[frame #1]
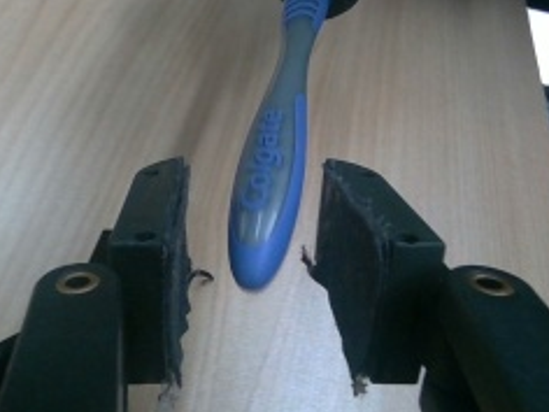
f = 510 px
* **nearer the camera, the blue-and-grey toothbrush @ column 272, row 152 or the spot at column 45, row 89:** the blue-and-grey toothbrush @ column 272, row 152
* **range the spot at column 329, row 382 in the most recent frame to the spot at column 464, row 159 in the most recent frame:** 12.4 cm
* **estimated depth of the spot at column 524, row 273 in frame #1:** 21.0 cm
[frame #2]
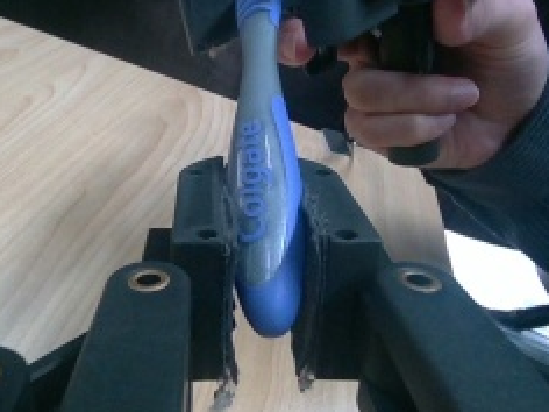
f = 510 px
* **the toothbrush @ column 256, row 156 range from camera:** 9.0 cm
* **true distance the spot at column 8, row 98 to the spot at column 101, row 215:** 15.3 cm
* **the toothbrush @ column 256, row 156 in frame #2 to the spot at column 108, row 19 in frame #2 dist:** 107.6 cm
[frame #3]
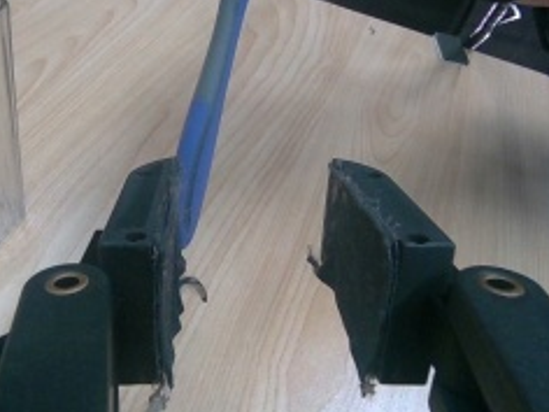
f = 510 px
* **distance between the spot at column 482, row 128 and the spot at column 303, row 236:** 17.9 cm
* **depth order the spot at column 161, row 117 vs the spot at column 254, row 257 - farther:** the spot at column 161, row 117
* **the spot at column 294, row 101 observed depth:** 34.0 cm
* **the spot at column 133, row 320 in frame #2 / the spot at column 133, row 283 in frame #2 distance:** 0.8 cm
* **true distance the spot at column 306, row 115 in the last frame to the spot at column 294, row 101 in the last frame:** 1.5 cm
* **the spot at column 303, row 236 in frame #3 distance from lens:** 26.0 cm
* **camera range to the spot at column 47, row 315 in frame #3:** 6.2 cm
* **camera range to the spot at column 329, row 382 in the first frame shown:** 16.4 cm
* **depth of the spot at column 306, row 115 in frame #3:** 33.2 cm
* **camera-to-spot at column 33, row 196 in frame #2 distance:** 29.1 cm
